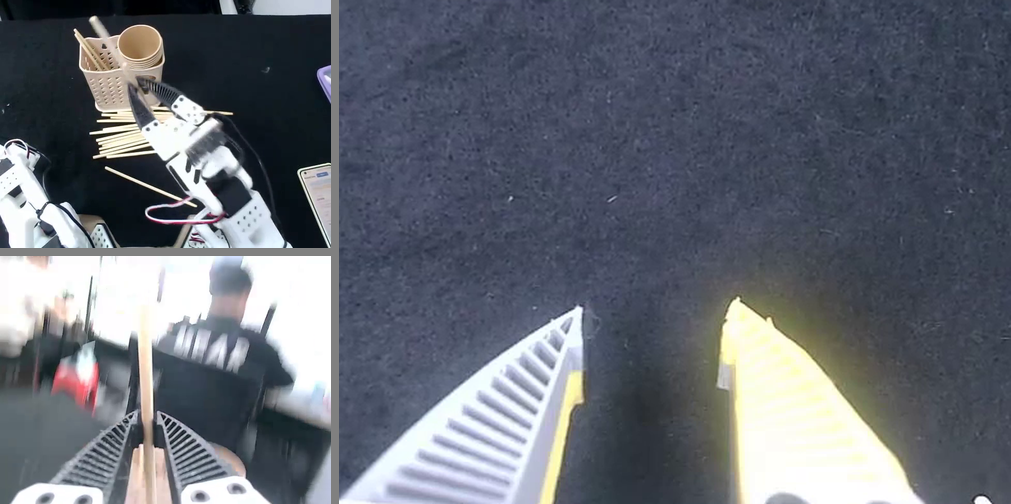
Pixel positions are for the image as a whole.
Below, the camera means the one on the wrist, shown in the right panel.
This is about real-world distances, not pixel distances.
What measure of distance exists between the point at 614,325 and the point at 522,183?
0.046 meters

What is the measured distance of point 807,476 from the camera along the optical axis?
84mm

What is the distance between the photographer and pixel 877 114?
0.561 ft

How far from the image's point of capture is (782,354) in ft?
0.374

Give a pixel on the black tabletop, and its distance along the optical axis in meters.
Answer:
(663, 92), 0.158 meters

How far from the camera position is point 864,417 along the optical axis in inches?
6.99

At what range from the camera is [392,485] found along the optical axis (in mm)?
78

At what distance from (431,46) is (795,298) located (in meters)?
0.119

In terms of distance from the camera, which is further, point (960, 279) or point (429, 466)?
point (960, 279)

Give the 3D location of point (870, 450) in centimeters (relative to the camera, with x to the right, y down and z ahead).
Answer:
(2.9, 2.9, 8.9)

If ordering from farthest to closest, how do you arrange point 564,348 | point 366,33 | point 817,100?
1. point 817,100
2. point 366,33
3. point 564,348

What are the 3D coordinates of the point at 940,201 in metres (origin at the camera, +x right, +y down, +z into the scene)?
(0.079, -0.015, 0.177)

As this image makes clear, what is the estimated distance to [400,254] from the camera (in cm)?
14.6

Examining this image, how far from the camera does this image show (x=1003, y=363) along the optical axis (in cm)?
18.5

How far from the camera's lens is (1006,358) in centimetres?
18.5

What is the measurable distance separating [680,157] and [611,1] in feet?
0.146

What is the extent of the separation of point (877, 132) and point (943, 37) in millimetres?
35
